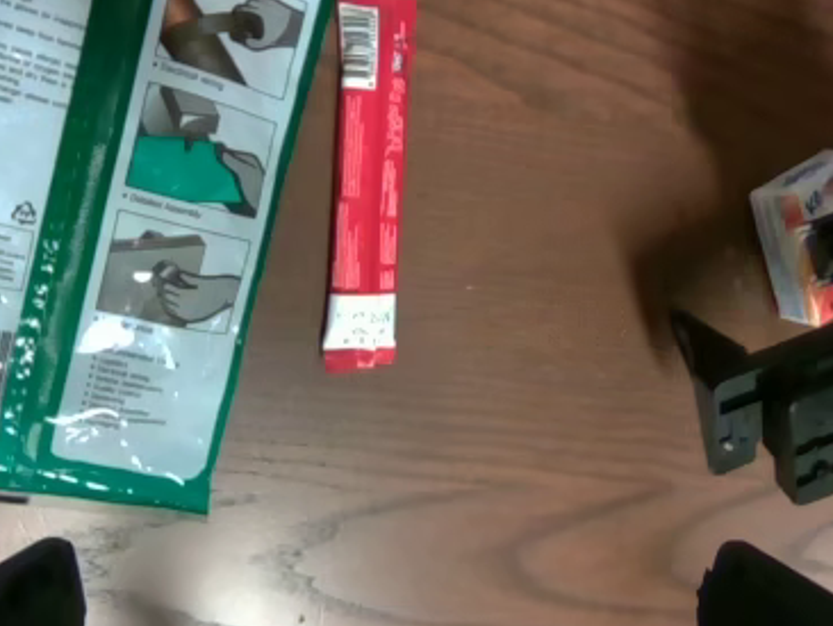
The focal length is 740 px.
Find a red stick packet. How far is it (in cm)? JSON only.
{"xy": [376, 7], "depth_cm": 29.3}
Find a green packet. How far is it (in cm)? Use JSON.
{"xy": [85, 180], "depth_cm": 26.5}
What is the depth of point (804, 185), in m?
0.351
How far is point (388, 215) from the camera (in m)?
0.310
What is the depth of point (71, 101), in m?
0.260
